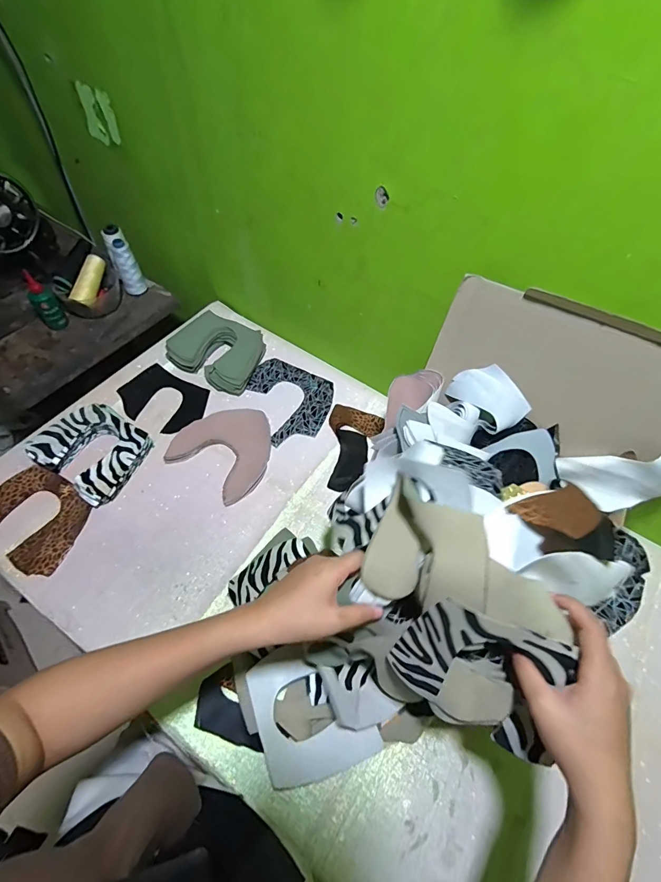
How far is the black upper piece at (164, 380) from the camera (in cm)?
72.8
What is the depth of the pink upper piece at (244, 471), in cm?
67.9
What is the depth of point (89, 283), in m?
0.791
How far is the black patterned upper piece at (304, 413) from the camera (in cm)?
74.2
